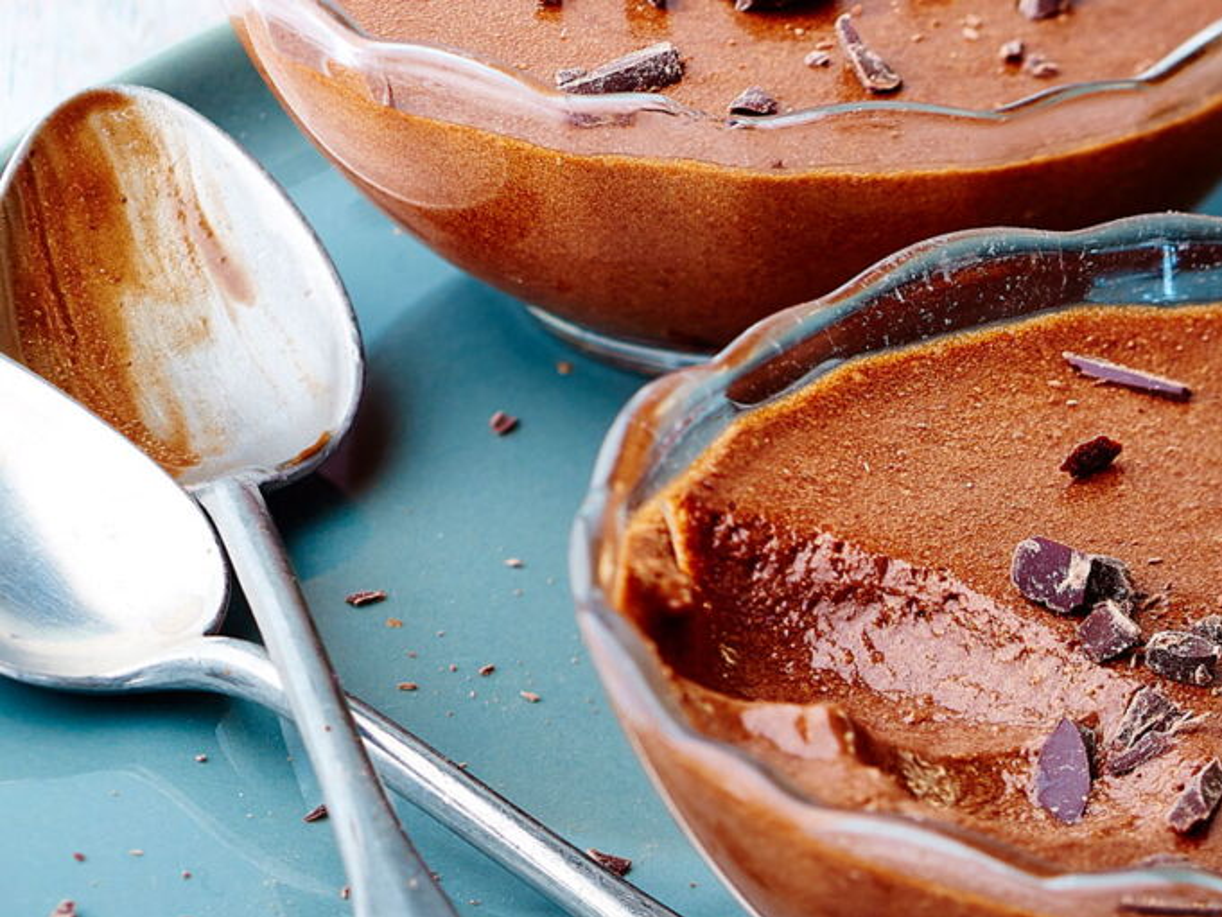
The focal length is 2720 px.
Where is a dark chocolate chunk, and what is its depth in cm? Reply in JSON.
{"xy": [1127, 377], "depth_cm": 30.5}
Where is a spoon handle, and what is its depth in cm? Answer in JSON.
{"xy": [530, 853], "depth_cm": 28.7}
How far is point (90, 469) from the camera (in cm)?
31.9
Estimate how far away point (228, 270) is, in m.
0.351
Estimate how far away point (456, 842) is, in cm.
29.8
